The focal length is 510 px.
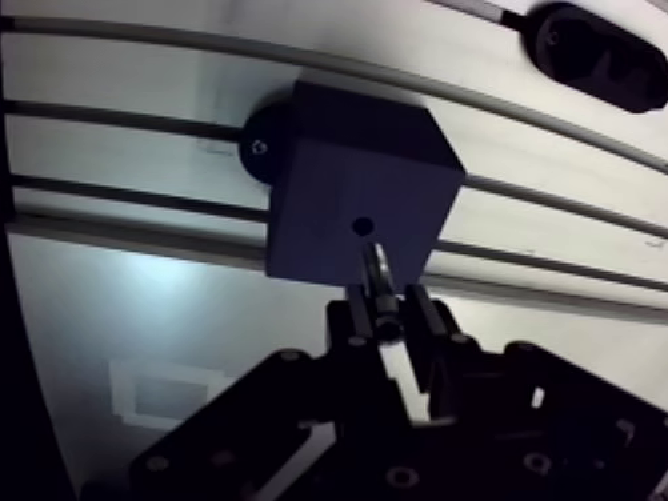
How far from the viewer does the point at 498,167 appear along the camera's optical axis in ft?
0.97

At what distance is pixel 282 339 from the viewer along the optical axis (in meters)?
0.36

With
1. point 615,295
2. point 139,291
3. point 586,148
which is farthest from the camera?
point 615,295

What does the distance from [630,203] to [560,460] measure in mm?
299

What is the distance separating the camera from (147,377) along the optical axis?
37.2cm

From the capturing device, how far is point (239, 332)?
1.144 feet

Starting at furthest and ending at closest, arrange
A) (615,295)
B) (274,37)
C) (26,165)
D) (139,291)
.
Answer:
(615,295), (139,291), (26,165), (274,37)

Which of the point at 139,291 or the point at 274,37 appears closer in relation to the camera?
the point at 274,37

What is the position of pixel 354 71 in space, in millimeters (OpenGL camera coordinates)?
(11, 94, -258)

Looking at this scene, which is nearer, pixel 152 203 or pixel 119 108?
pixel 119 108

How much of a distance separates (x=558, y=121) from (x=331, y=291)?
0.597ft

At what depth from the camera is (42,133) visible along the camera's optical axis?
0.25 meters

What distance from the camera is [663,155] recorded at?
296mm

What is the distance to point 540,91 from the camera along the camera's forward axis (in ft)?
0.88

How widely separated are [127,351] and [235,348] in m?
0.08

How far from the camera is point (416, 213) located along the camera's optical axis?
0.23 m

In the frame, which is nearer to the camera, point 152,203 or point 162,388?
point 152,203

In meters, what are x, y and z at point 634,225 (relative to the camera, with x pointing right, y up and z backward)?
(0.227, 0.019, -0.338)

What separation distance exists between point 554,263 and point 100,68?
325 millimetres

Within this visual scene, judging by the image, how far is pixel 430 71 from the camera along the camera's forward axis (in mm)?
256

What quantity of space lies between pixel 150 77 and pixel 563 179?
254mm

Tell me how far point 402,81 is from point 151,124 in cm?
13.9

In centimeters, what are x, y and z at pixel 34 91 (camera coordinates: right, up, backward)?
(-16.4, 8.9, -23.7)
